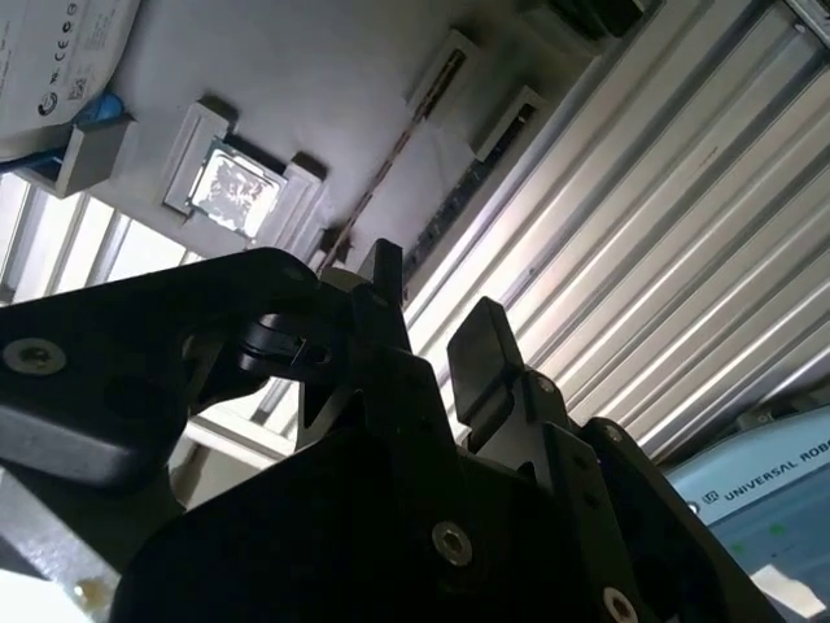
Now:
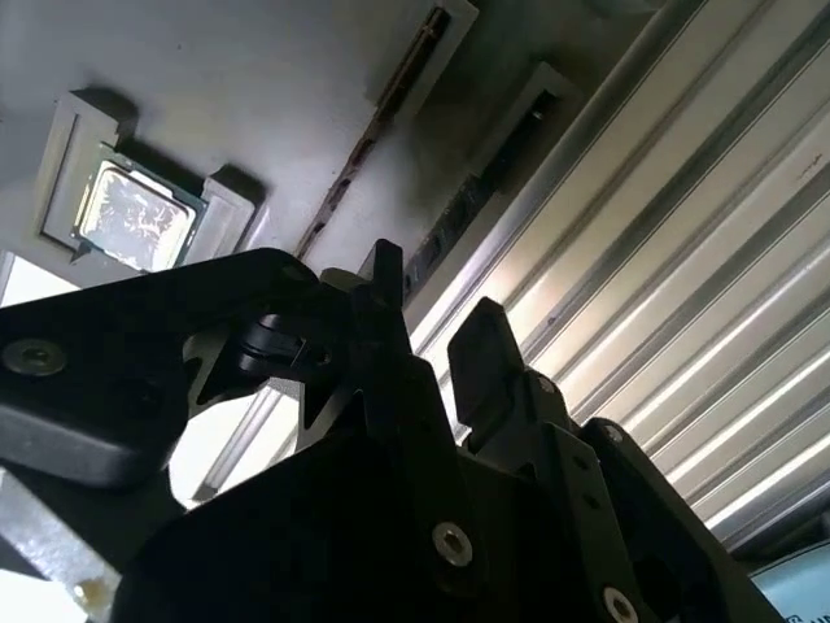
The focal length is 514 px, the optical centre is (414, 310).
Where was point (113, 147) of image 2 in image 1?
[222, 140]
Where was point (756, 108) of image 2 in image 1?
[673, 113]
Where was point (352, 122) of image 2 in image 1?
[393, 125]
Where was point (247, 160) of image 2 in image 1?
[315, 150]
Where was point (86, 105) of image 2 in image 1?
[207, 110]
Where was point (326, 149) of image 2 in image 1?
[373, 143]
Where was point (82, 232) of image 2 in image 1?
[194, 202]
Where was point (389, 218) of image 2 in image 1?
[416, 191]
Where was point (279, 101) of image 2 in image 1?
[341, 108]
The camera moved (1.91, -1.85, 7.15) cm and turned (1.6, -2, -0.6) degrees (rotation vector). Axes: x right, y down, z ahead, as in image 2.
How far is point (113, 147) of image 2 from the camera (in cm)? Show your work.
Same point in image 1: (222, 140)
Lens distortion: small
Without the rotation = (222, 140) rotated by (-1.6, 2, 0.6) degrees = (245, 156)
Disparity in x = 245 - 113 = 132 px
Pixels from centre = 245 - 414 = -169 px
Depth = (focal length × move right - pixels from centre × move ahead) / disparity = (514 × 1.91 - (-169) × 7.15) / 132 = (981.74 - (-1208.35)) / 132 = 2190.09 / 132 = 16.6 cm
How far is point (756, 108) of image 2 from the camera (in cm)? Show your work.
Same point in image 1: (673, 113)
Lens distortion: small
Without the rotation = (673, 113) rotated by (-1.6, 2, 0.6) degrees = (695, 129)
Disparity in x = 695 - 756 = -61 px
Pixels from centre = 695 - 414 = 281 px
Depth = (focal length × move right - pixels from centre × move ahead) / disparity = (514 × 1.91 - 281 × 7.15) / (-61) = (981.74 - 2009.15) / (-61) = -1027.41 / (-61) = 16.8 cm
